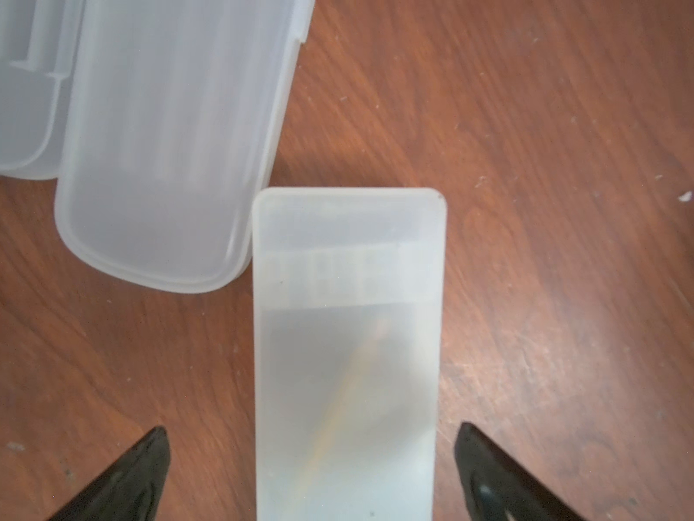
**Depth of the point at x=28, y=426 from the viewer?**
12.0 cm

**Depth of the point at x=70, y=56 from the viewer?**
10.5 cm

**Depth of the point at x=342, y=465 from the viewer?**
11.6 cm

